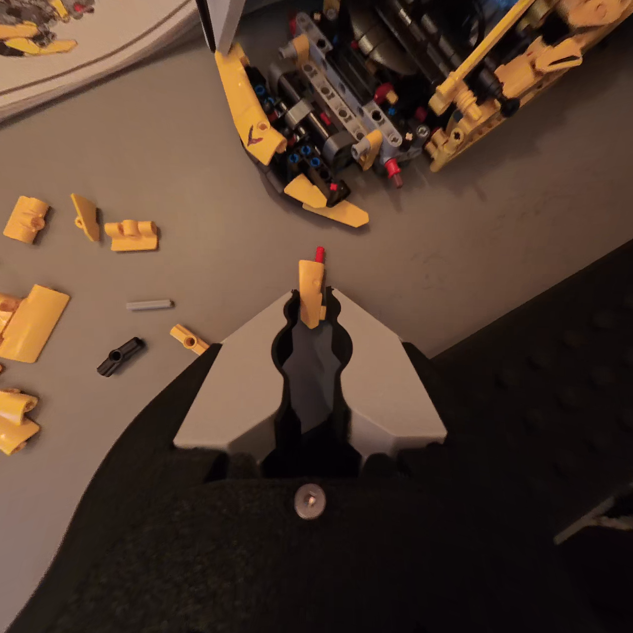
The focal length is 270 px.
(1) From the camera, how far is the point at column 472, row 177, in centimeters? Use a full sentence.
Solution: The z-distance from the camera to the point at column 472, row 177 is 17.1 centimeters.
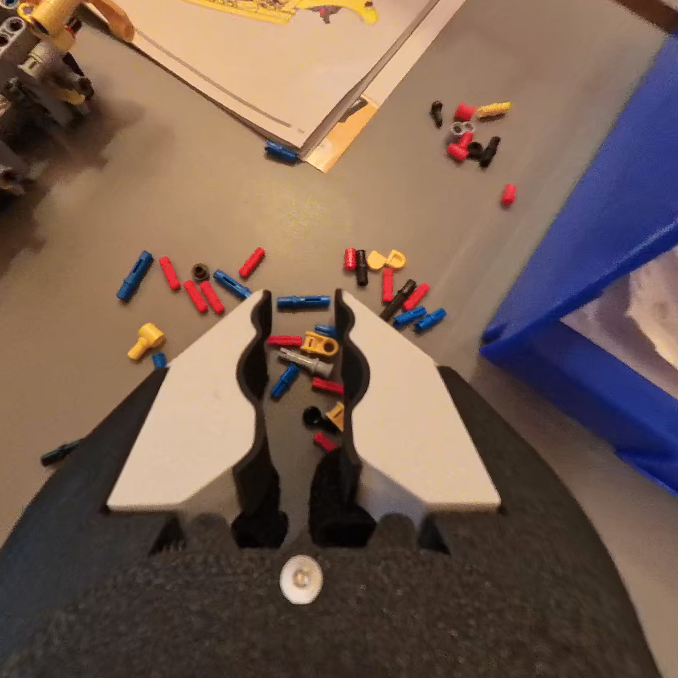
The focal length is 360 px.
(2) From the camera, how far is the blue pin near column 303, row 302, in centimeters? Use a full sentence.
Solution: The z-distance from the camera to the blue pin near column 303, row 302 is 15.7 centimeters.
